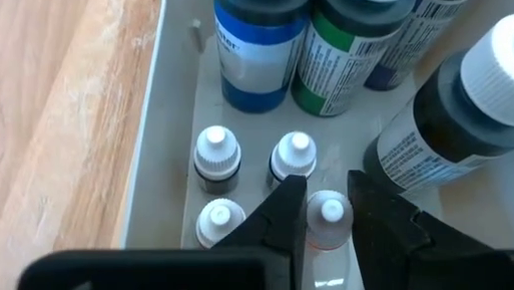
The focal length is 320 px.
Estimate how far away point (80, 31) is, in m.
0.18
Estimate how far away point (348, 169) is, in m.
0.16
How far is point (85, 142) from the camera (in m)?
0.15
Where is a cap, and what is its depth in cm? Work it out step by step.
Location: (325, 239)
Endpoints: (330, 190), (330, 250)
Size in the image = 250 − 190 = 60 px
Physical size ≈ 1.7 cm
Distance = focal length × physical size / size in the image = 320 × 1.7 / 60 = 9.1 cm
